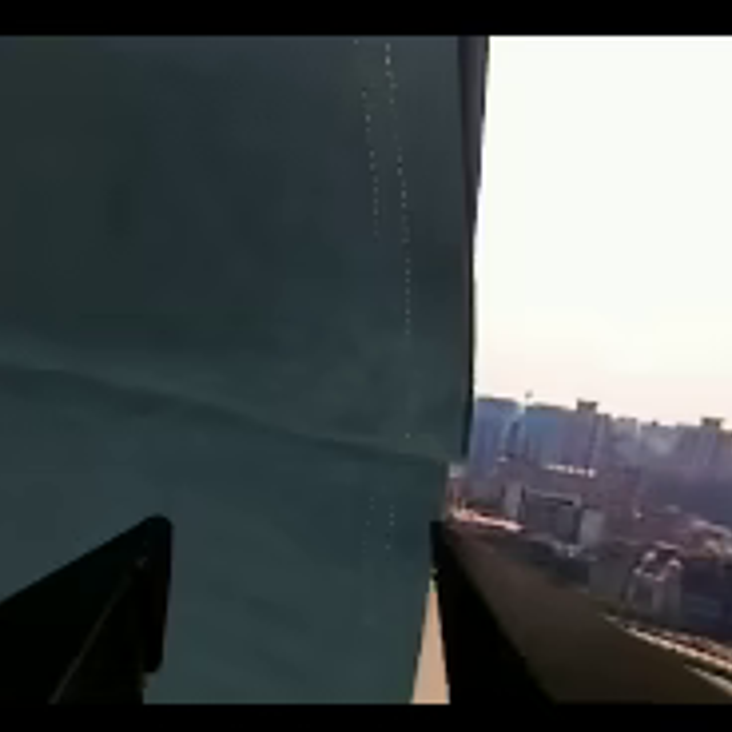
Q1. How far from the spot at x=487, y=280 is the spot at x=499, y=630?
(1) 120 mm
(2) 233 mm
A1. 1

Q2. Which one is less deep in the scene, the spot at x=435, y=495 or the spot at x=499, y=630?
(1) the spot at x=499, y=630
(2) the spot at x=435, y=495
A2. 1

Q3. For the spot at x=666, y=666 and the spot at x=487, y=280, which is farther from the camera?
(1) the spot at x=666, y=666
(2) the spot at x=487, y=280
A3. 2

